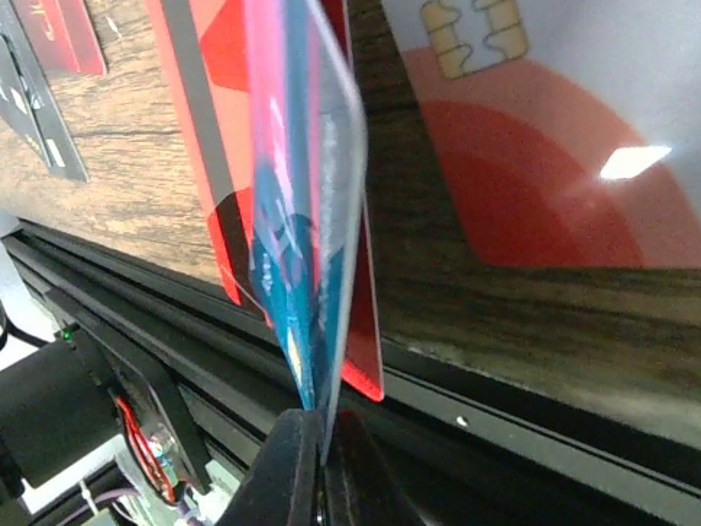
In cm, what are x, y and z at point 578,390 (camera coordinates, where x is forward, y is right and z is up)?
(7.3, 2.8, -1.6)

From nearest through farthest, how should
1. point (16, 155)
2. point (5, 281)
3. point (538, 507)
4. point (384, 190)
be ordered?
point (384, 190), point (538, 507), point (16, 155), point (5, 281)

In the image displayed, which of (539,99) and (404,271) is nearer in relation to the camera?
(539,99)

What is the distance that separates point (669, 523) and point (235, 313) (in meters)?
0.134

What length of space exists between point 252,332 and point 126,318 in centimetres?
10.4

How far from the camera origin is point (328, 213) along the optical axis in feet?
0.267

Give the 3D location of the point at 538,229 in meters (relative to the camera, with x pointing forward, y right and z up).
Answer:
(0.065, 0.021, 0.004)

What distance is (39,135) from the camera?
0.210 m

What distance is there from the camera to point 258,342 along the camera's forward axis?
0.189m

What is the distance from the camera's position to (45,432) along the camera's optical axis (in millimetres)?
268

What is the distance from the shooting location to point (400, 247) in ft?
0.278

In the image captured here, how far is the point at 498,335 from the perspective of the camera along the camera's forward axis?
0.079 meters

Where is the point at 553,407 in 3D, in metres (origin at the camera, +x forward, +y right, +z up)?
(0.108, 0.037, -0.027)

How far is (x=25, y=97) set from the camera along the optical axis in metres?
0.198

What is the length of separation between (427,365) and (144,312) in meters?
0.174

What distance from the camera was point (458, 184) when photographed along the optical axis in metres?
0.070

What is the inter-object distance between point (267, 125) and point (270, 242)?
0.025m

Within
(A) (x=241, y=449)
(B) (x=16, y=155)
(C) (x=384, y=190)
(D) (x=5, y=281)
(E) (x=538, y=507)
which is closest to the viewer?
(C) (x=384, y=190)

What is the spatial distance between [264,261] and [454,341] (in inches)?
1.72

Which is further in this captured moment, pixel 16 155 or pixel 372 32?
pixel 16 155

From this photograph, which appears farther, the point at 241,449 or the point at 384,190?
the point at 241,449

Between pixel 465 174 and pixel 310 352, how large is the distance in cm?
4.4

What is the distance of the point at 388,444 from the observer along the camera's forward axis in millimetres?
141
